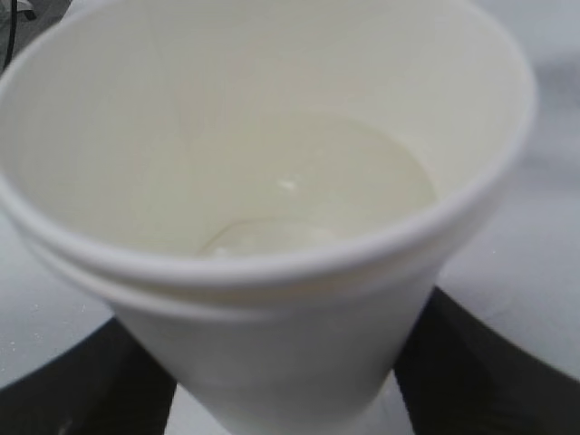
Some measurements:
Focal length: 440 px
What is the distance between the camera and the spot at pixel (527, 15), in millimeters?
368 millimeters.
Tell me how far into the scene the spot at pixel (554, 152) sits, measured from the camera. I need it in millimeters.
Roughly 246 millimeters.
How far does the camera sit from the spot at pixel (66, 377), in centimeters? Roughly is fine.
7 centimeters from the camera.
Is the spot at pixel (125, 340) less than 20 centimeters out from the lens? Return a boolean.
true
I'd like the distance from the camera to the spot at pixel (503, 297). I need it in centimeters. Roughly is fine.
19 centimeters, roughly.
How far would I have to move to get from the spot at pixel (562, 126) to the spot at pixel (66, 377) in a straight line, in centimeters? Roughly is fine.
Roughly 28 centimeters.
